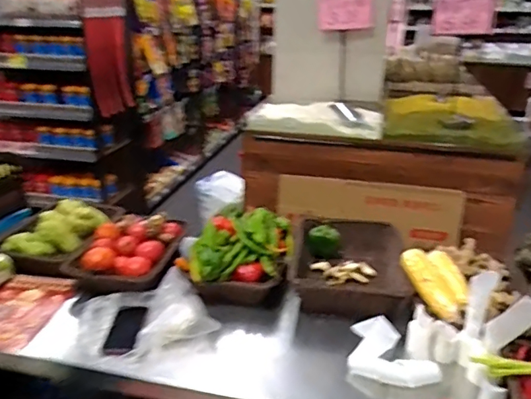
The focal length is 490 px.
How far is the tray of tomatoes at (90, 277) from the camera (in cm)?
133.9
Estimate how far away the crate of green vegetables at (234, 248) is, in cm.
128.3
